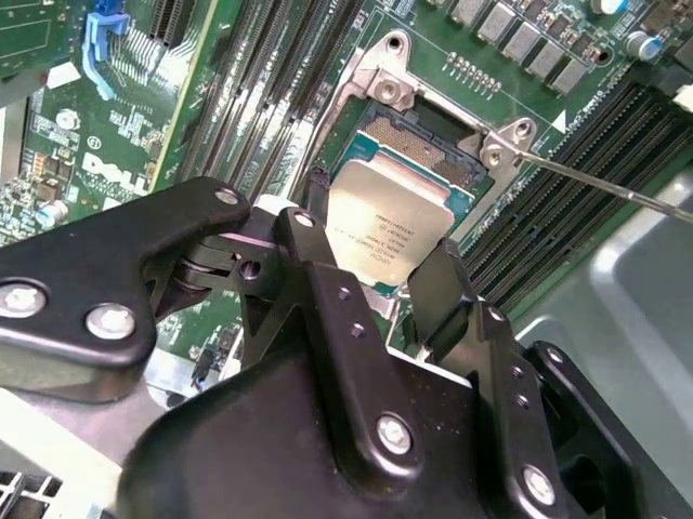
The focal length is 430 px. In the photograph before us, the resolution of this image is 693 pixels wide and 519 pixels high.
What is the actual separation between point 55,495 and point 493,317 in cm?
23.5

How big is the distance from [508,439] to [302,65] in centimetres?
12.8

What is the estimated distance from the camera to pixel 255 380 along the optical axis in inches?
2.68

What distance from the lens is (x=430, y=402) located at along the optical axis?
0.269 ft

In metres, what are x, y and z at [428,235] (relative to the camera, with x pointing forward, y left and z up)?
(0.152, -0.029, 0.007)

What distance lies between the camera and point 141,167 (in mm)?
171

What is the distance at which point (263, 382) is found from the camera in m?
0.068

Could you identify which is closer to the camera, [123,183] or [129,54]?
[129,54]

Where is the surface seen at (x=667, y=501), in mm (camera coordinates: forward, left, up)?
(82, -63, -48)

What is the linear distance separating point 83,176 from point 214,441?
0.524 ft

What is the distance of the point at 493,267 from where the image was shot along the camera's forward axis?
19.0 cm

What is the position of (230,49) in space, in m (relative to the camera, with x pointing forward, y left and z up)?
(0.142, 0.038, 0.069)

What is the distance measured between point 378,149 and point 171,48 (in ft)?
0.245

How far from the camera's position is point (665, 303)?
5.96 inches

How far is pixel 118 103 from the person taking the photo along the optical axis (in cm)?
15.7

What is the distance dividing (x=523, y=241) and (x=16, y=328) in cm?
17.3

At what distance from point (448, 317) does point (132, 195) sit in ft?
0.450

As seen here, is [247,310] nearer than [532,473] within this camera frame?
No

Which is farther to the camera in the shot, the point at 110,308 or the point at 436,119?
the point at 436,119

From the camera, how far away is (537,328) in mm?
197

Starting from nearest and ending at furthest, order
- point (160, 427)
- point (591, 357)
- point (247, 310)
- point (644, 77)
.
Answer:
point (160, 427) → point (247, 310) → point (644, 77) → point (591, 357)

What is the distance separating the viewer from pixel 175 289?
0.102 m

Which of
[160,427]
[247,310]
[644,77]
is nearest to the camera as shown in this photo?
[160,427]
